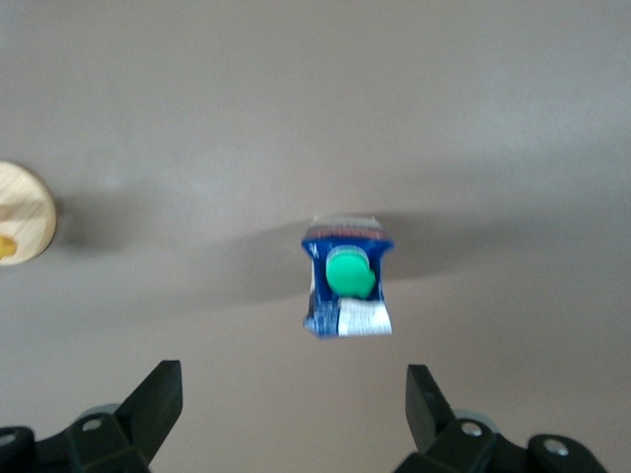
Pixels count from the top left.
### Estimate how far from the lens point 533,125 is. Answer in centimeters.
44.0 centimeters

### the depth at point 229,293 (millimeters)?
484 millimeters

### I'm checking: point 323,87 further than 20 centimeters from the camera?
yes

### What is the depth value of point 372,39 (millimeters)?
432 millimeters

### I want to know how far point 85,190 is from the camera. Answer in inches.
18.5 inches

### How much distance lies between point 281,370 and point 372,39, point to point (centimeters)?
41.7 centimeters

